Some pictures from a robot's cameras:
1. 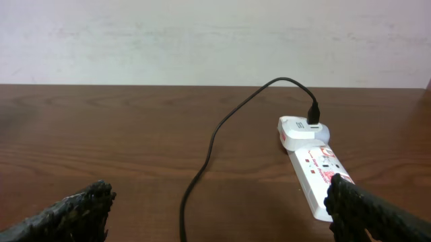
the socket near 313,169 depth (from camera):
28.6 cm
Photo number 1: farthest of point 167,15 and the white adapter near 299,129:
point 167,15
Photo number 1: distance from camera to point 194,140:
40.0 cm
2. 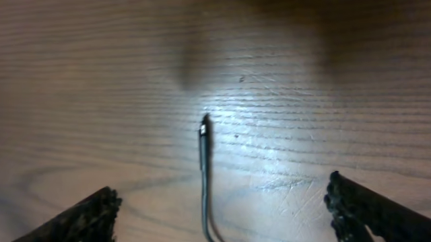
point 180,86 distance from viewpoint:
13.8 cm
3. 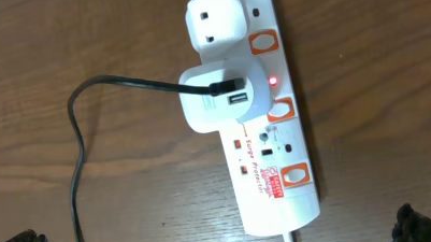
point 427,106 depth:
27.2 cm
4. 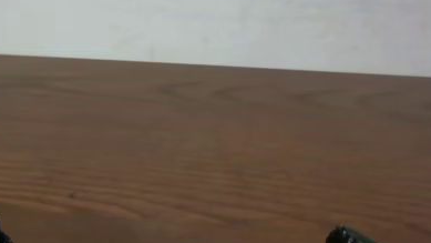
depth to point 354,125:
49.5 cm
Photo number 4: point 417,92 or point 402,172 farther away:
point 417,92
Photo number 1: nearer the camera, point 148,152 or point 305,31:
point 148,152
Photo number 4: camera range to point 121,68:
58.0 cm
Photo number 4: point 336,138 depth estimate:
46.6 cm
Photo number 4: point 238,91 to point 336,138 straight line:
15.4 cm
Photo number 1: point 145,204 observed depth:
28.4 cm
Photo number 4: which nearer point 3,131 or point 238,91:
point 3,131
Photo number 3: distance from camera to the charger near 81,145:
36.1 cm
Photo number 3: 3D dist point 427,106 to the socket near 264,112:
12.8 cm
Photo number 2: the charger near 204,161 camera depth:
16.0 cm
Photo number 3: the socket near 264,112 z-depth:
25.7 cm
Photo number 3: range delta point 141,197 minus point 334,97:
6.6 cm
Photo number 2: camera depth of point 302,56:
11.5 cm
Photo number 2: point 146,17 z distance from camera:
12.2 cm
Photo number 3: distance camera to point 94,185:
36.8 cm
